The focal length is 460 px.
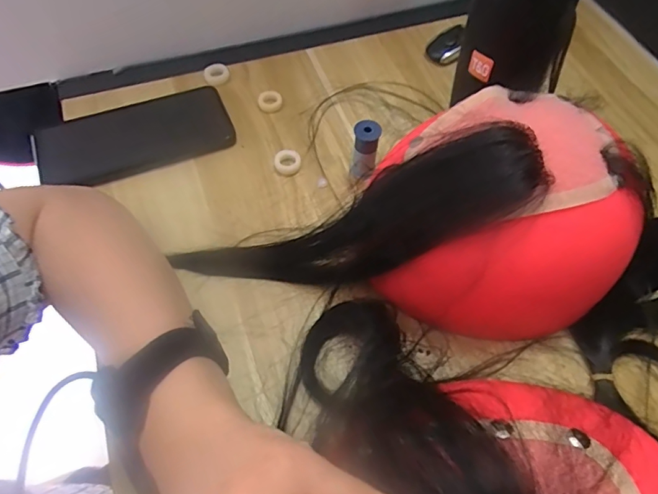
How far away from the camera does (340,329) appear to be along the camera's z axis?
0.328m

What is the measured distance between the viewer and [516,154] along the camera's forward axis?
0.819 feet

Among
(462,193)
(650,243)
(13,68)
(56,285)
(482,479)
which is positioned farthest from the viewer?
(13,68)

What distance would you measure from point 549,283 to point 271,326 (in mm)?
189

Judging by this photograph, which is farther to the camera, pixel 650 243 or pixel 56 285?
pixel 650 243

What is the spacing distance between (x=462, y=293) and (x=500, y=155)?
8.3 cm

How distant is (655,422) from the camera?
0.293 m

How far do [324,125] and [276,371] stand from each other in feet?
0.770

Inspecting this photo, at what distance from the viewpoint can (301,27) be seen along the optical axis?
497mm

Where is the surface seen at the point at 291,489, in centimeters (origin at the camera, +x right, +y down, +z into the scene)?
(-1.3, 8.5, 16.1)

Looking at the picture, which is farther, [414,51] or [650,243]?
[414,51]

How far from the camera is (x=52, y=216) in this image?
29.2 centimetres

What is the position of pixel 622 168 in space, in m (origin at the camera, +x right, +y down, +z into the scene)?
(0.172, -0.046, 0.259)

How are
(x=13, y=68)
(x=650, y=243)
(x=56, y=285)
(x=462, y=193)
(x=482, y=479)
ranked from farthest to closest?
1. (x=13, y=68)
2. (x=650, y=243)
3. (x=56, y=285)
4. (x=462, y=193)
5. (x=482, y=479)

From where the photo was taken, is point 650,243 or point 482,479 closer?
point 482,479

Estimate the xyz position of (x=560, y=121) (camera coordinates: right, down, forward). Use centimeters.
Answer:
(14.1, -7.6, 27.0)

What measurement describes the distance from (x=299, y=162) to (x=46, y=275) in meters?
0.212

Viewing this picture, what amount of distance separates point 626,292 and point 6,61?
1.847 ft

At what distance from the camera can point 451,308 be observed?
28.2 centimetres

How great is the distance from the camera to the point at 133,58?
46.4cm

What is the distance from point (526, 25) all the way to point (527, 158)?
0.401 feet

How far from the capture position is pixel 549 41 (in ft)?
1.018

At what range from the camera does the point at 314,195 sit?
0.396 m
